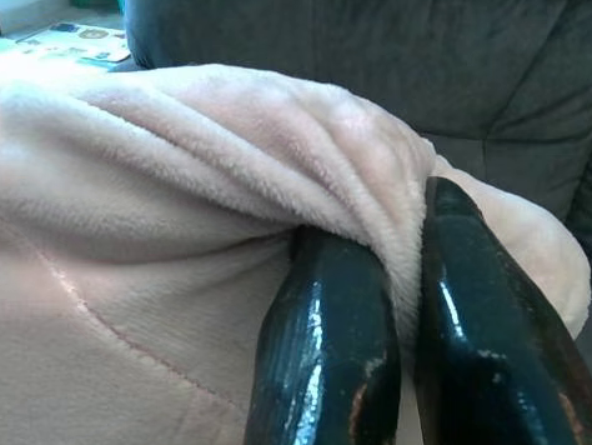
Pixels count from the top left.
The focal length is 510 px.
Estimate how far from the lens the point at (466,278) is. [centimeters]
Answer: ~6.2 cm
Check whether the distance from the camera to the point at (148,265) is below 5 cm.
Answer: nope
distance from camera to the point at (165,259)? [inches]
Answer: ~3.3 in
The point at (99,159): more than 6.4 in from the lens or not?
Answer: nope
